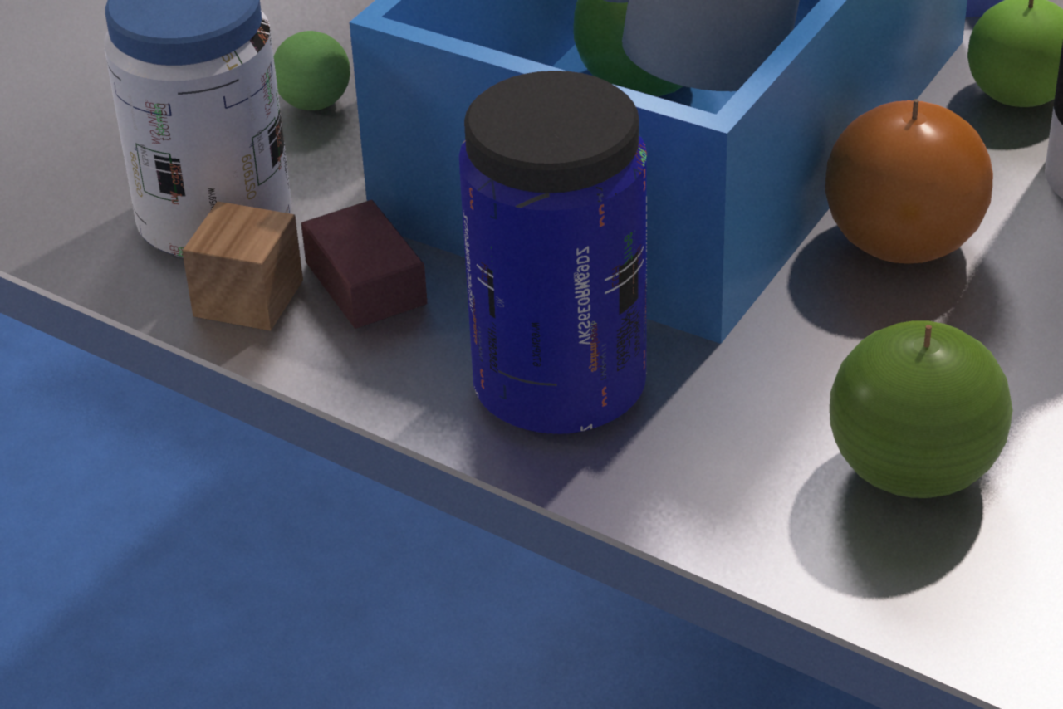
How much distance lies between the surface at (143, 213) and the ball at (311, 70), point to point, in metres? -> 0.136
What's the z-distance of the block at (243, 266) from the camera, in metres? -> 1.058
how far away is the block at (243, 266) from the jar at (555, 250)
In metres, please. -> 0.186
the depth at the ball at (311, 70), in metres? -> 1.195
